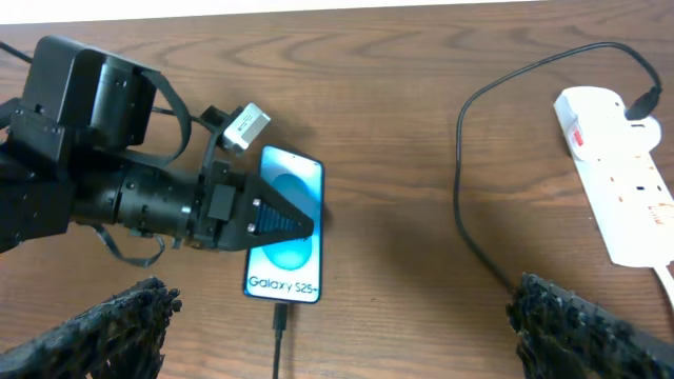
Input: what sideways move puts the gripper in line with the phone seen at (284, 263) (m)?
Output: Around 0.046 metres left.
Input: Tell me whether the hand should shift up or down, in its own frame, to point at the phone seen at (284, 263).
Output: Move the gripper down.
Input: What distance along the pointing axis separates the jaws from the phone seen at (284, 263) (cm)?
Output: Around 18.4 centimetres to go.
